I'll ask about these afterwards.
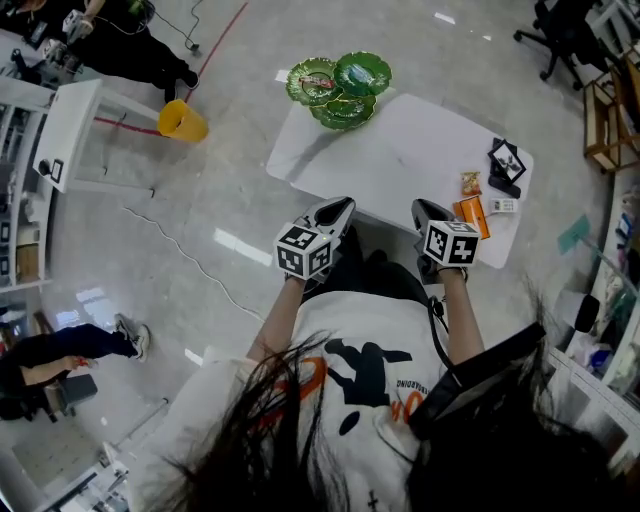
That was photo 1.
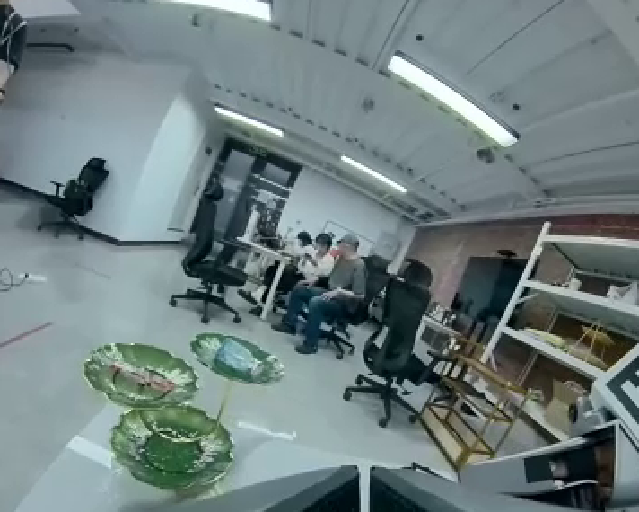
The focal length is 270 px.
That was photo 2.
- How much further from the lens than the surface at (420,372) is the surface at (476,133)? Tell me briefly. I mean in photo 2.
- Around 1.07 m, I think.
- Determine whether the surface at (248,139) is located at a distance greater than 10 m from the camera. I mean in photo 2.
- no
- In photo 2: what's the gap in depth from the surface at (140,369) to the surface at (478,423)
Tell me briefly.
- Around 1.19 m, I think.
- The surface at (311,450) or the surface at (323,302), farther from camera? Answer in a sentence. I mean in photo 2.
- That would be the surface at (323,302).
